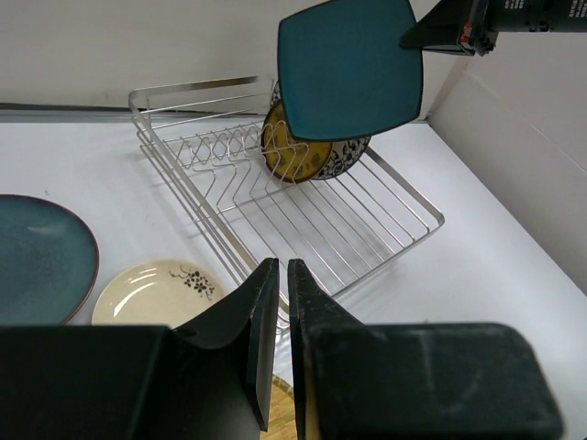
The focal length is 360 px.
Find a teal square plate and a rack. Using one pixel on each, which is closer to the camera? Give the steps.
Teal square plate: at (351, 84), depth ≈ 46.1 cm
Rack: at (347, 224), depth ≈ 61.6 cm
Compare the depths: 46.1 < 61.6
Closer: teal square plate
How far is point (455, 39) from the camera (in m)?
0.390
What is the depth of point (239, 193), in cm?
58.6
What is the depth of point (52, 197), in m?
0.475
